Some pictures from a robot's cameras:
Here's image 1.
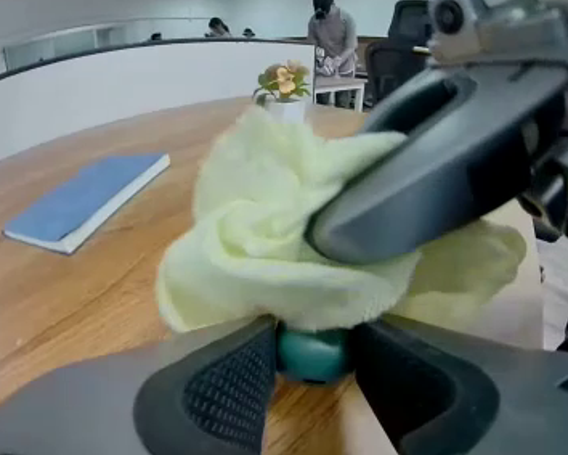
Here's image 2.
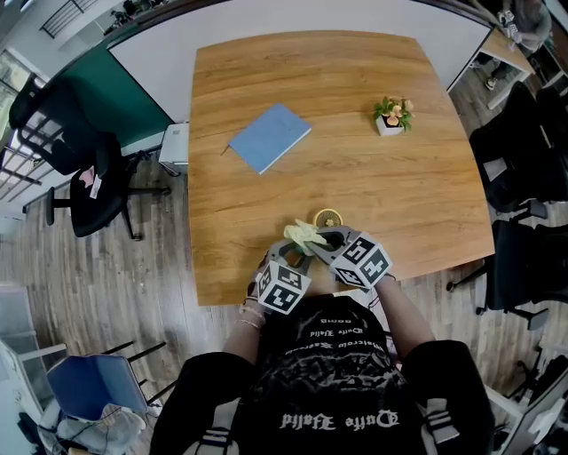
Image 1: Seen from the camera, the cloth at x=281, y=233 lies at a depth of 9.9 cm.
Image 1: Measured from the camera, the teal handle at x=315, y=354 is 7.6 cm away.
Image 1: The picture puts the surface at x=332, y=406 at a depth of 11.7 cm.
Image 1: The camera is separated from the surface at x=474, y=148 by 6.6 cm.
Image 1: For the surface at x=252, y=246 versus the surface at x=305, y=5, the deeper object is the surface at x=305, y=5.
